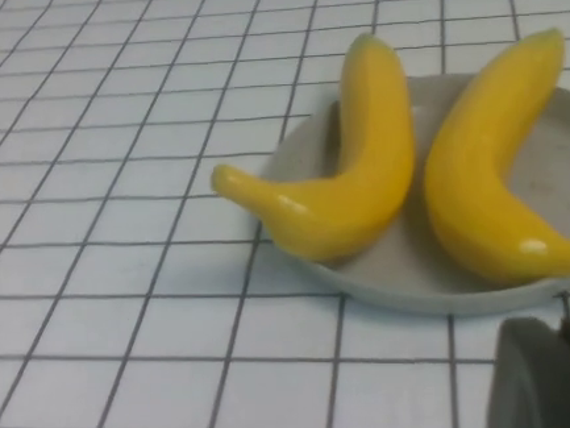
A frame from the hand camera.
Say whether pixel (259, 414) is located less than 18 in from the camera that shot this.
yep

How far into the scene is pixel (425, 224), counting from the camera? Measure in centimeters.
around 41.0 cm

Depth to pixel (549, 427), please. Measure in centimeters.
around 8.5 cm

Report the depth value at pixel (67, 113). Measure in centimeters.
around 56.9 cm

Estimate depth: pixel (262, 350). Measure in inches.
around 14.3 in

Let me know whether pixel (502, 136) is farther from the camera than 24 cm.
yep

